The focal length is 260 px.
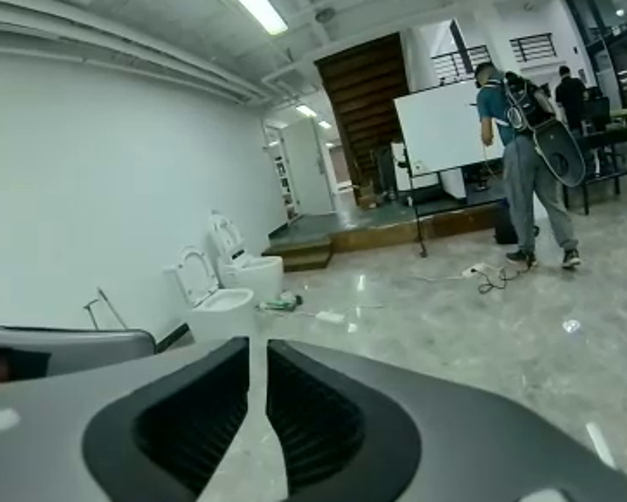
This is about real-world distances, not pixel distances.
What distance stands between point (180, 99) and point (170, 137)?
1.831 feet

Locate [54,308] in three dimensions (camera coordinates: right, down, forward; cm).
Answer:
(-151.2, 41.5, 109.9)

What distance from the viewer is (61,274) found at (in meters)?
1.163

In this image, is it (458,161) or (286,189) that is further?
(286,189)

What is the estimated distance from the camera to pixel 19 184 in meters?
0.894

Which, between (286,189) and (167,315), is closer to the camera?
(167,315)

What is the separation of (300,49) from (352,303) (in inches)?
122.91

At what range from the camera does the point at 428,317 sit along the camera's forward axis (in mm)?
1731

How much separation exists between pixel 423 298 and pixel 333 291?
80.6 cm

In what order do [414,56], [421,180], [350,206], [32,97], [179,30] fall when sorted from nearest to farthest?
[32,97], [179,30], [414,56], [421,180], [350,206]

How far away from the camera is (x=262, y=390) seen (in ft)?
4.598

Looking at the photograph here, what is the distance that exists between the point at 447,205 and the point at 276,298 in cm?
237.4

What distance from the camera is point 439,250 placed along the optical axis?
2744 millimetres

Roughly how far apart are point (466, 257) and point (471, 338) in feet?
3.948

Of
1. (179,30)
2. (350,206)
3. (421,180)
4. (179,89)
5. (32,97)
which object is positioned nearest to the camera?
(32,97)

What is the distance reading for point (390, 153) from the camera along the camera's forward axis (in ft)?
14.146

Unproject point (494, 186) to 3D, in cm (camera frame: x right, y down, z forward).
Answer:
(257.6, -82.5, 336.7)

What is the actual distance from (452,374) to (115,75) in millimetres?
3158

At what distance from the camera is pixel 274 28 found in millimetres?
1780

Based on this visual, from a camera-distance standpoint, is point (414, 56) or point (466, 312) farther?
point (414, 56)

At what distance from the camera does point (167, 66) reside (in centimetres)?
175.7

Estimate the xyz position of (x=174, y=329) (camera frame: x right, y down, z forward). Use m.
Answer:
(-1.174, 0.718, 2.034)

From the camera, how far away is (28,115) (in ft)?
2.893
